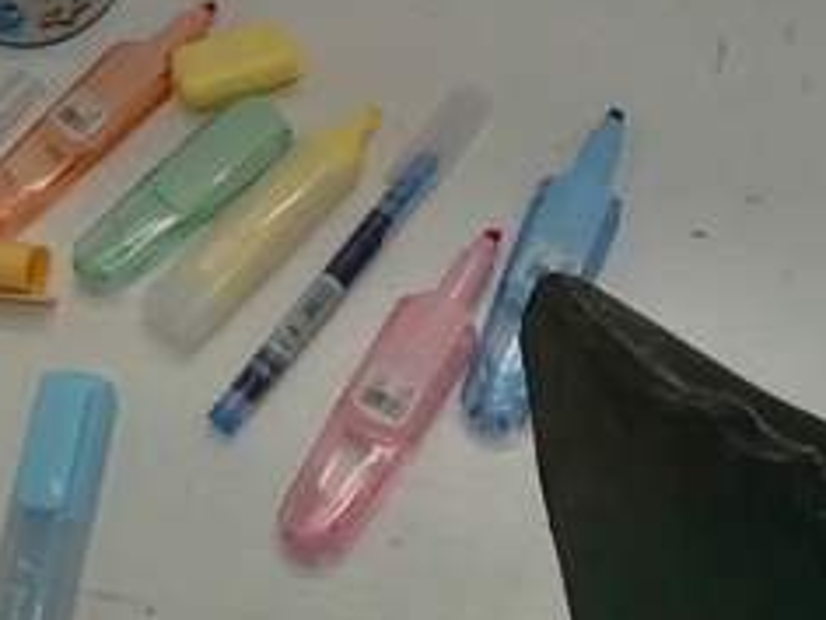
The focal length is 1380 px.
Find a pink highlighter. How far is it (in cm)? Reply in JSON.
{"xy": [411, 366], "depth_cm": 40.4}
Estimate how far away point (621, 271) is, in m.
0.423
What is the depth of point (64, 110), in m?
0.472
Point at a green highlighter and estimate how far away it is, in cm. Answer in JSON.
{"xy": [225, 155], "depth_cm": 45.3}
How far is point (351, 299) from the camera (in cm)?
43.3
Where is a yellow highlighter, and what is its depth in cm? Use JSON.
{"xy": [320, 173], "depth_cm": 44.4}
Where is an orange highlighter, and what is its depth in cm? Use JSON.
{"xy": [124, 85], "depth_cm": 47.5}
